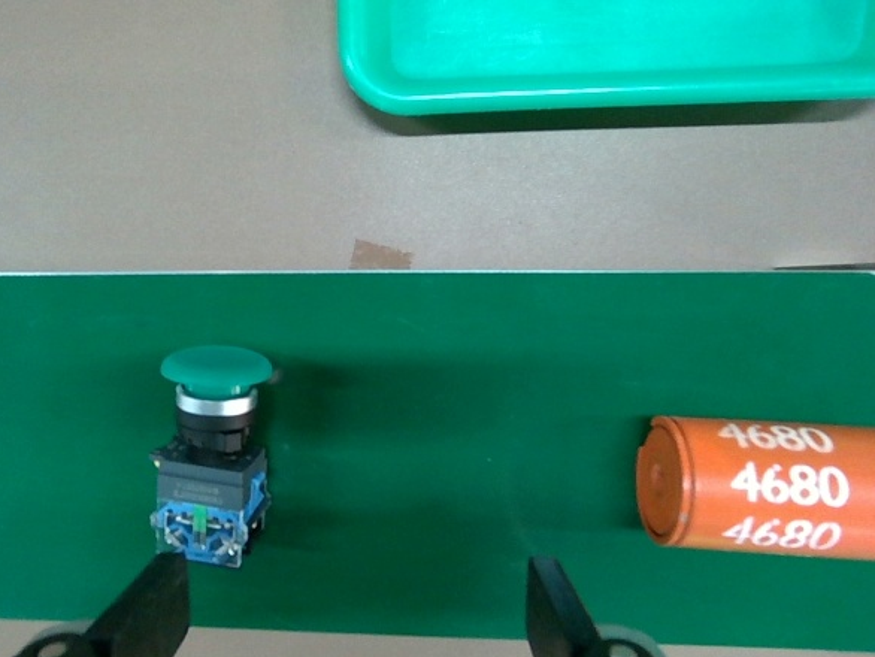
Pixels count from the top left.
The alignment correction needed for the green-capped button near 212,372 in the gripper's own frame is six centimetres left and five centimetres up.
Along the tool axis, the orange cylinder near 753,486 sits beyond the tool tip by two centimetres.
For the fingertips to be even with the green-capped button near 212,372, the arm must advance five centimetres.
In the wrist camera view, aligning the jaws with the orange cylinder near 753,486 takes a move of twelve centimetres right and two centimetres up.
